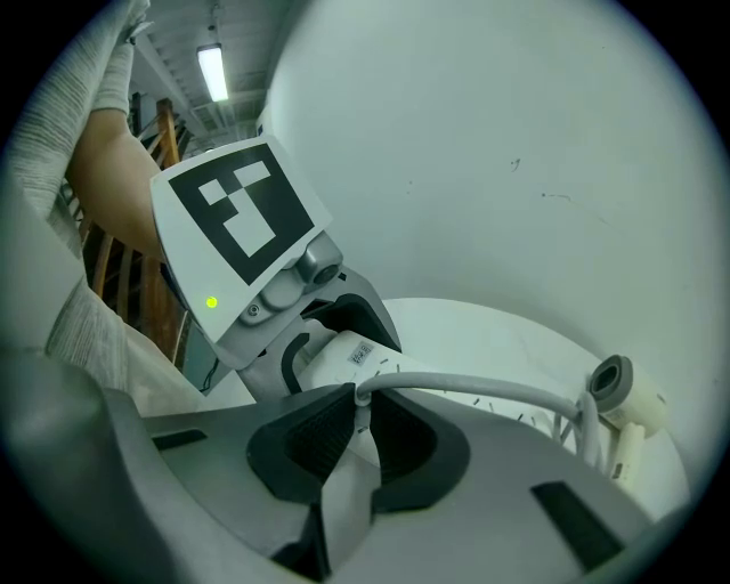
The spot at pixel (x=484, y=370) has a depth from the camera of 0.163 metres.
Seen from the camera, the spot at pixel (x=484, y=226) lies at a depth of 0.274 metres.
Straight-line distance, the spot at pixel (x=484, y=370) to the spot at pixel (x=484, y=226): 0.256 metres.
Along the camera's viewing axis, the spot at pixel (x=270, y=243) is 0.086 metres out.
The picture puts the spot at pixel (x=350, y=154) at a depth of 0.508 metres.
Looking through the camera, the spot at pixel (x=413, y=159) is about 0.336 metres away.
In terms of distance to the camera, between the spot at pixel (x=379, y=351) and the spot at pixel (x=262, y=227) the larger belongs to the spot at pixel (x=379, y=351).
